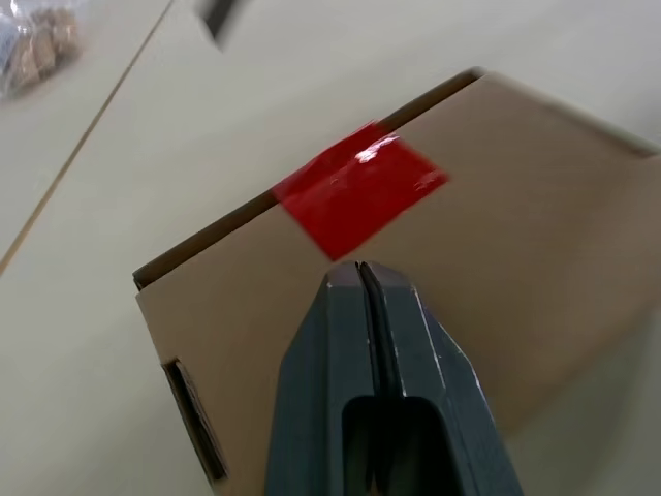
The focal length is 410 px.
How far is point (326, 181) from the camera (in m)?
0.127
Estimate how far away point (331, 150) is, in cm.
13.5
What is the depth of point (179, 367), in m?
0.102
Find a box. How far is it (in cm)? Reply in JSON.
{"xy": [531, 253], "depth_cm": 10.3}
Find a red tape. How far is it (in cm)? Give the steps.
Position in the image: (368, 178)
Edges: (302, 226), (408, 149)
Size in pixels = sqrt((408 - 302)**2 + (226 - 149)**2) = 131 px
Real size ~ 4.3 cm
Depth = focal length * real size / size in pixels = 410 * 4.3 / 131 = 13.5 cm
